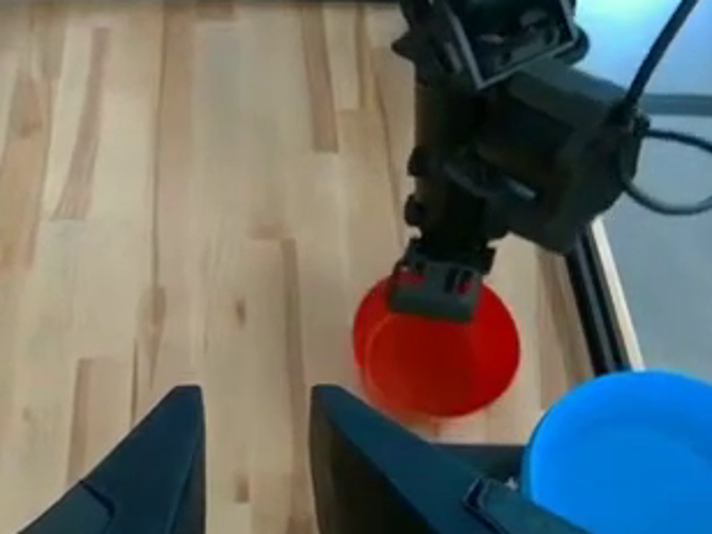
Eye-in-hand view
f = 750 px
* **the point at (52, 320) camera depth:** 56.2 cm
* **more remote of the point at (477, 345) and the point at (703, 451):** the point at (477, 345)
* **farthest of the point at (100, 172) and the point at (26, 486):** the point at (100, 172)
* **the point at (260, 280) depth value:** 61.9 cm
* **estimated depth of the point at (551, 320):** 65.2 cm
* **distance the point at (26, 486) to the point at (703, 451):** 41.5 cm
